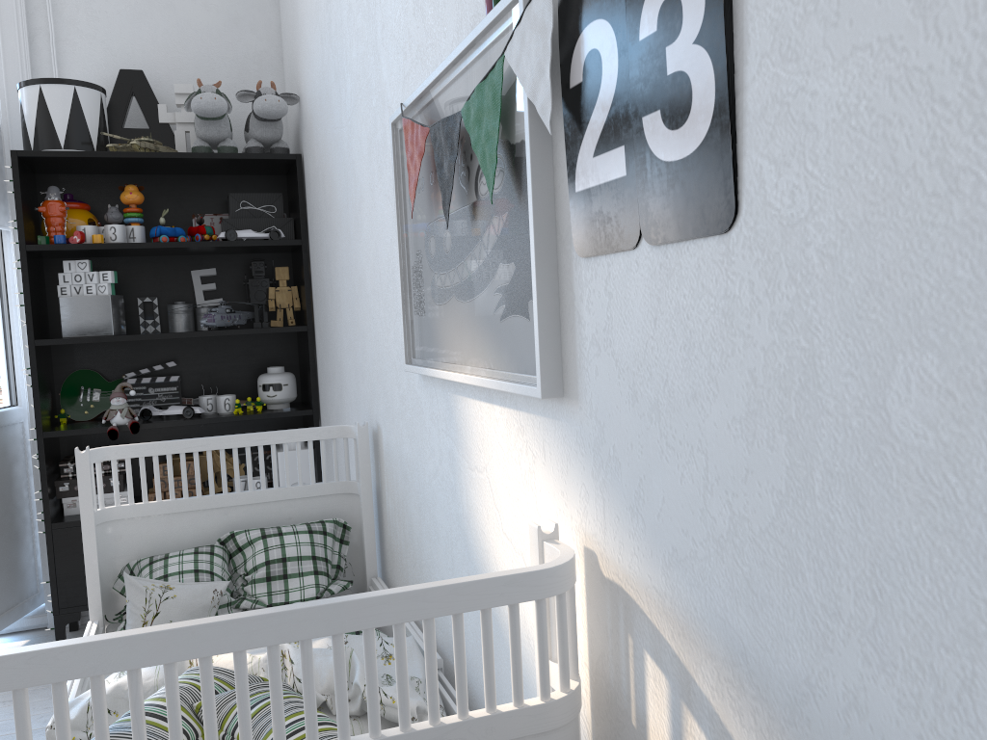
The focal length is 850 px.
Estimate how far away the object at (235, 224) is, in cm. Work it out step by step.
Edge pixels: (188, 229), (293, 224)
Real span ≈ 40.1 cm
Apparent span = √((293 − 188)² + (229 − 224)²) = 105 px
Distance = focal length × real span ÷ apparent span = 850 × 40.1 ÷ 105 = 324.6 cm
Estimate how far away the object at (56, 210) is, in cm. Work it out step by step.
Edge pixels: (48, 187), (64, 235)
Real span ≈ 17.0 cm
Apparent span = √((64 − 48)² + (235 − 187)²) = 51 px
Distance = focal length × real span ÷ apparent span = 850 × 17.0 ÷ 51 = 283.3 cm
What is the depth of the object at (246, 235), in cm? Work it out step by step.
Edge pixels: (218, 235), (283, 234)
Real span ≈ 23.3 cm
Apparent span = √((283 − 218)² + (235 − 234)²) = 65 px
Distance = focal length × real span ÷ apparent span = 850 × 23.3 ÷ 65 = 304.7 cm
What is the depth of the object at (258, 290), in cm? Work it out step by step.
Edge pixels: (258, 260), (258, 328)
Real span ≈ 25.2 cm
Apparent span = 328 − 260 = 68 px
Distance = focal length × real span ÷ apparent span = 850 × 25.2 ÷ 68 = 315.0 cm
